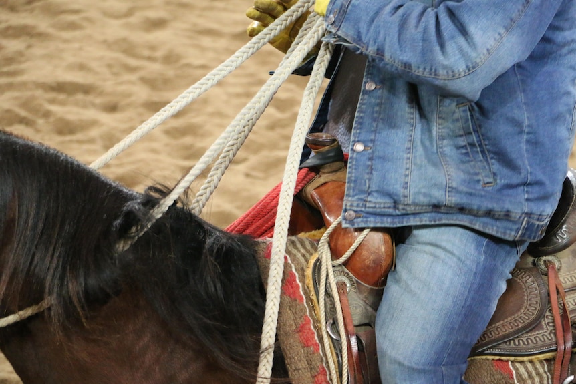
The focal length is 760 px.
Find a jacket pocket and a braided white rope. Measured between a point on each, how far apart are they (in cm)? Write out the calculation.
Jacket pocket: pixel (476, 144), depth ≈ 136.7 cm
Braided white rope: pixel (238, 131), depth ≈ 141.7 cm
Gap across the image ≈ 42.8 cm
Depth gap = 141.7 − 136.7 = 5.0 cm
Total distance = √(gap across the image² + depth gap²) = √(42.8² + 5.0²) = 43.1 cm
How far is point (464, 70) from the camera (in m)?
1.262
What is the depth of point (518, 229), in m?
1.362
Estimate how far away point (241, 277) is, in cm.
138.2
